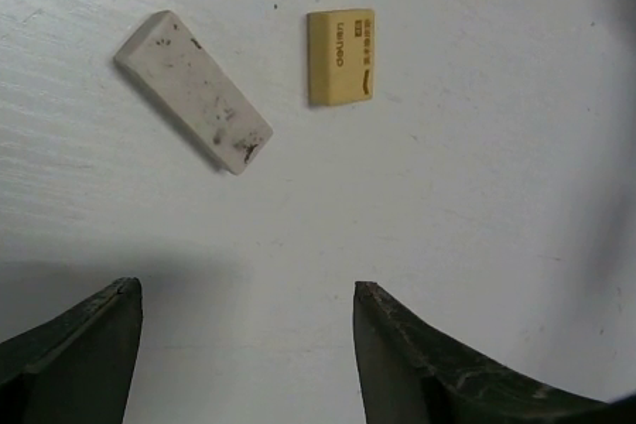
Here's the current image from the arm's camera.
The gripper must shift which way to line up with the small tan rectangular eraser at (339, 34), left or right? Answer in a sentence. To center on the small tan rectangular eraser at (339, 34), the arm must translate right.
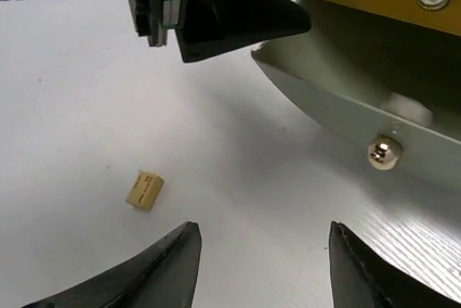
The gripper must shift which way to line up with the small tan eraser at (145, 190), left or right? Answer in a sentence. To center on the small tan eraser at (145, 190), the arm must translate left.
